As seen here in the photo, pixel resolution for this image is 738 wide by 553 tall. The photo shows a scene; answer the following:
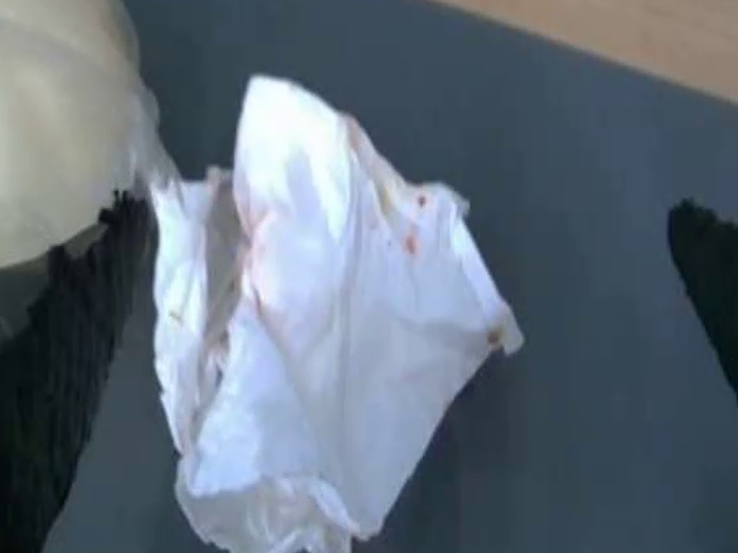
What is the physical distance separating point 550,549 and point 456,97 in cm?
10.5

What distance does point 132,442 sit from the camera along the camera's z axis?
0.149 meters

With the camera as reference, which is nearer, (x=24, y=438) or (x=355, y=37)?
(x=24, y=438)

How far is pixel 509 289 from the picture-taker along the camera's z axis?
0.187 m

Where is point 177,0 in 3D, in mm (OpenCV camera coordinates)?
(-59, -64, 193)

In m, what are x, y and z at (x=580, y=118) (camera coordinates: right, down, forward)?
(0.072, -0.040, 0.216)

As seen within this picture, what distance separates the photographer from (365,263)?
13.9cm

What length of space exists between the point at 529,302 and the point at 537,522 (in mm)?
46

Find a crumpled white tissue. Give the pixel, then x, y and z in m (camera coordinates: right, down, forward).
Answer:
(321, 341), at (-0.010, 0.010, 0.132)

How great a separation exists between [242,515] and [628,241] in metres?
0.138

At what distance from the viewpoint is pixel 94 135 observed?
0.130m

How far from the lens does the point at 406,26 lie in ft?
0.694

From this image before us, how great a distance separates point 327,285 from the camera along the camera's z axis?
13.2cm

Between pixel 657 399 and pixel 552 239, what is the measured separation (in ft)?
0.148

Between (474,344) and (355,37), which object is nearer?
(474,344)

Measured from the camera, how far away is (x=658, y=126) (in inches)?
8.82

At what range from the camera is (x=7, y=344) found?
81 millimetres

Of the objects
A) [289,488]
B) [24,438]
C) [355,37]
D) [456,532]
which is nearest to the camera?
[24,438]
